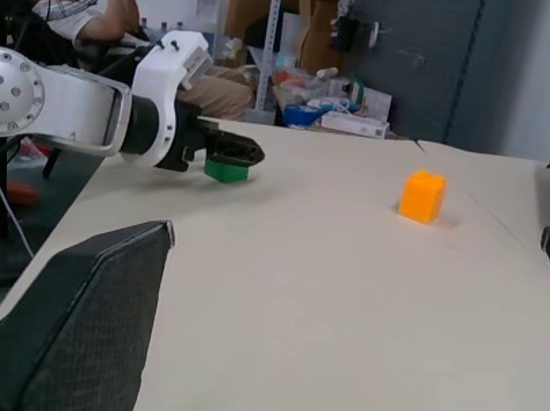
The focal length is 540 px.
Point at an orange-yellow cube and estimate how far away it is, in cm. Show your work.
Location: (424, 189)
Edges: (415, 219), (430, 174)
Size in the image = √((430 − 415)² + (219 − 174)²) = 47 px
Real size ≈ 4.7 cm
Distance = focal length × real size / size in the image = 540 × 4.7 / 47 = 54.0 cm
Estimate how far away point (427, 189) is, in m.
0.52
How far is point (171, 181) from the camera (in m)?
0.50
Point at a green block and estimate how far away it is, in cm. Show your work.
Location: (226, 172)
Edges: (205, 169), (247, 177)
Size in the image = √((247 − 205)² + (177 − 169)²) = 43 px
Real size ≈ 4.1 cm
Distance = focal length × real size / size in the image = 540 × 4.1 / 43 = 51.5 cm
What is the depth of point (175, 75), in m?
0.45
